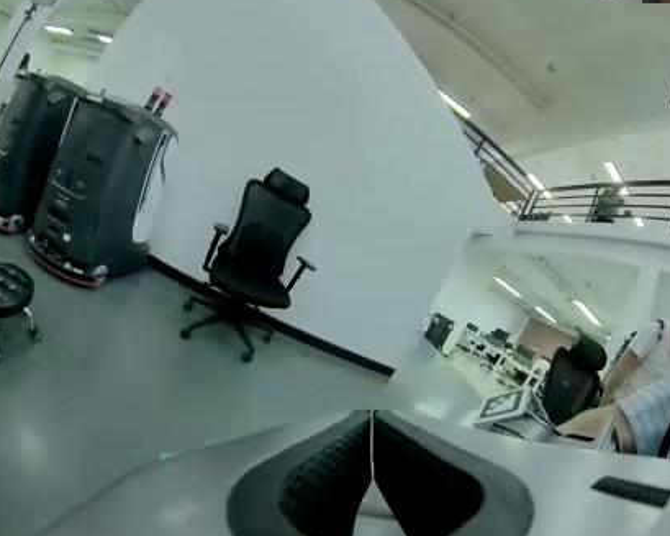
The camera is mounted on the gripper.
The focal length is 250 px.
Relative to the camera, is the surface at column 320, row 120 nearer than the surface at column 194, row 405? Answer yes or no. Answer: no
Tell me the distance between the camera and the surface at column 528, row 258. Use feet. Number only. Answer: 12.1
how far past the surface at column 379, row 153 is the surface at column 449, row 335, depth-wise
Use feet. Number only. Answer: 9.9
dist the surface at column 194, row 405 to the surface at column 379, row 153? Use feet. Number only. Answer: 6.4
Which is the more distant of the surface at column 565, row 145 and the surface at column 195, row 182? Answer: surface at column 565, row 145
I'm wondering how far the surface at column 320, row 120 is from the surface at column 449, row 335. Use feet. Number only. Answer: 15.6
